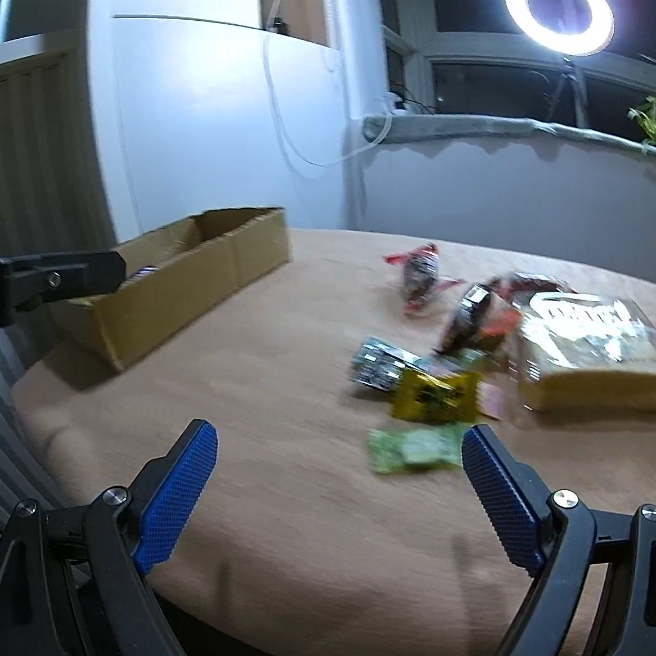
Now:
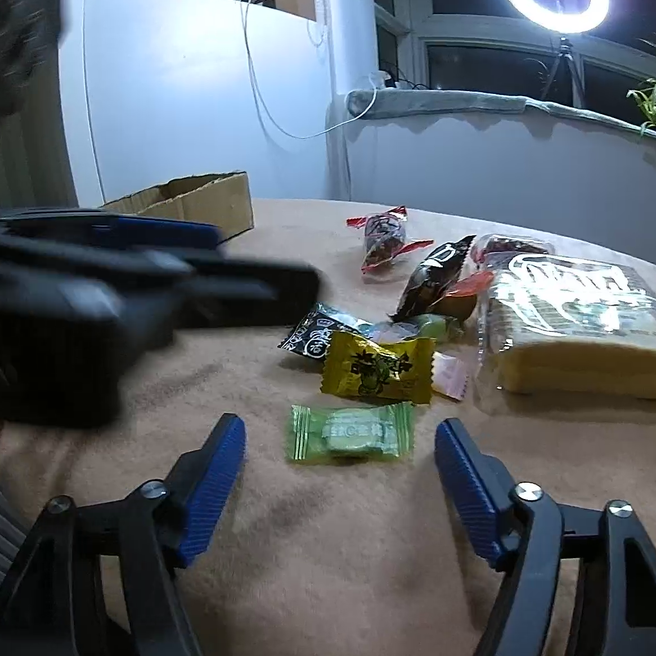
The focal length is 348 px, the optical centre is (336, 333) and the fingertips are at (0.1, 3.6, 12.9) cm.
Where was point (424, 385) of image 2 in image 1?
[471, 408]
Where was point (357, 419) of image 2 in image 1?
[424, 437]
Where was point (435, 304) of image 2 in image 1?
[472, 340]
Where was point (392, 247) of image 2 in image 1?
[430, 285]
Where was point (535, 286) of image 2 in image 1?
[554, 324]
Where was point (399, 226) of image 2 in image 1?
[433, 265]
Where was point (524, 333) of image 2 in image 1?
[547, 366]
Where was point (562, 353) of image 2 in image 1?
[577, 379]
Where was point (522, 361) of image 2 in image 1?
[546, 387]
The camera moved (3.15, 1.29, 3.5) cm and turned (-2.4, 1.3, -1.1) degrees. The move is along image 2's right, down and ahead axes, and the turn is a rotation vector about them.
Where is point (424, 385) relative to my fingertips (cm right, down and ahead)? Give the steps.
In image 1: (471, 408)
Lens distortion: too large to triangulate
Depth by eye ≈ 13.8 cm
Right of the camera = (x - centre x) × depth / focal length = (424 - 336) × 13.8 / 348 = 3.5 cm
Down from the camera = (y - centre y) × depth / focal length = (385 - 333) × 13.8 / 348 = 2.1 cm
From the fingertips = (right, down, depth) - fingertips = (3.5, 2.1, 13.8) - (0.1, 3.6, 12.9) = (3.4, -1.5, 0.9) cm
Between the fingers? maybe
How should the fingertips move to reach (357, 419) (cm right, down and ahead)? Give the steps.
In image 1: (424, 437)
Lens distortion: too large to triangulate
Depth by eye ≈ 13.3 cm
Right of the camera = (x - centre x) × depth / focal length = (357 - 336) × 13.3 / 348 = 0.8 cm
Down from the camera = (y - centre y) × depth / focal length = (419 - 333) × 13.3 / 348 = 3.3 cm
From the fingertips = (right, down, depth) - fingertips = (0.8, 3.3, 13.3) - (0.1, 3.6, 12.9) = (0.7, -0.3, 0.4) cm
Between the fingers? yes
